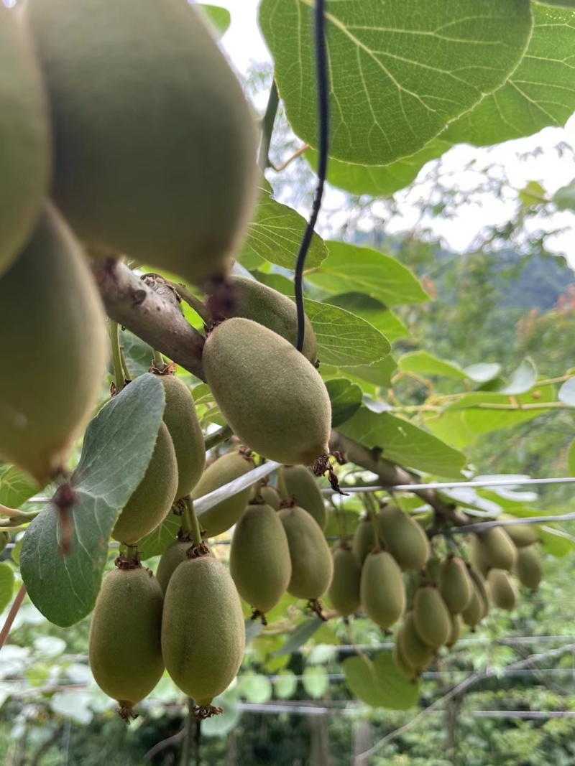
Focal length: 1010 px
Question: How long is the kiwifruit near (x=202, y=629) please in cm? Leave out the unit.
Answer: 6.3

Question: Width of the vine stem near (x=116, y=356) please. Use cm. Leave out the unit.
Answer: 0.4

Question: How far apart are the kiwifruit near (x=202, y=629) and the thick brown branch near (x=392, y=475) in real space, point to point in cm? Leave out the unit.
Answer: 32.7

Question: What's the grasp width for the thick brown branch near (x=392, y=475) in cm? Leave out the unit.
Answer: 1.7

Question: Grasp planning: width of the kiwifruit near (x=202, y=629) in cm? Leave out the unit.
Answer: 3.5

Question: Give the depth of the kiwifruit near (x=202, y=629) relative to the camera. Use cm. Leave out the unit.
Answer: 41.7

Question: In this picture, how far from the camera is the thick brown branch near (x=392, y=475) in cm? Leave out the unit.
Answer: 72.2

